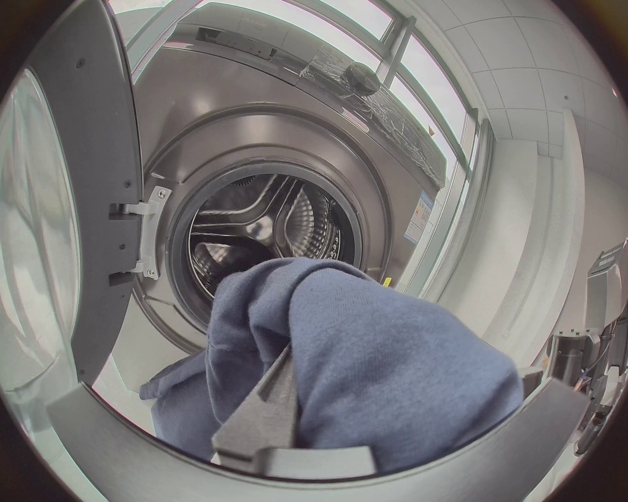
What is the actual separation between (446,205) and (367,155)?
6.766 ft

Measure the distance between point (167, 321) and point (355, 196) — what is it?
1.239 feet

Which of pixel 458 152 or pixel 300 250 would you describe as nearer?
pixel 300 250

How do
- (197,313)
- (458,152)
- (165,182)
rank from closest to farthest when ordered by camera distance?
(165,182) < (197,313) < (458,152)

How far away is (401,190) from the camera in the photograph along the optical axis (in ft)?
0.95

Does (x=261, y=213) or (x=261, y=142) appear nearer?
(x=261, y=142)

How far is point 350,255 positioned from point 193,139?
30.4 cm

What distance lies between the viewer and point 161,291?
0.20m

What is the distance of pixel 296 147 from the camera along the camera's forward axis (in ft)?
0.69

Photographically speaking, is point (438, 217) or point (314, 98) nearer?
point (314, 98)

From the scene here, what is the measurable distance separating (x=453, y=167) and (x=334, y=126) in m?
2.26

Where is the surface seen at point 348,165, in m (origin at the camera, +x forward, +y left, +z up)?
(0.242, -0.054, 0.131)

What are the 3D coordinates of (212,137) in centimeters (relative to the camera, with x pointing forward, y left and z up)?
(16.5, 12.5, 13.8)

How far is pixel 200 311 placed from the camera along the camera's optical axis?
0.758 feet

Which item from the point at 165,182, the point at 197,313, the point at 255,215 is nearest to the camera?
the point at 165,182

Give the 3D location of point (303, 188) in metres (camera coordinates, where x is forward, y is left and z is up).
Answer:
(0.526, 0.033, 0.199)

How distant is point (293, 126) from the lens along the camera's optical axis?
195mm

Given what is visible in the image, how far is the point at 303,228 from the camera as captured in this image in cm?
57.2

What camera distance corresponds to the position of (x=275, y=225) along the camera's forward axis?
0.51m

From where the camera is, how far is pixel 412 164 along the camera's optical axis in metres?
0.28

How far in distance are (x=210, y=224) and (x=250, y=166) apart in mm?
336

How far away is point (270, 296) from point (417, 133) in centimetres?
38.1

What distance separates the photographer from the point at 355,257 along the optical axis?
0.30 metres
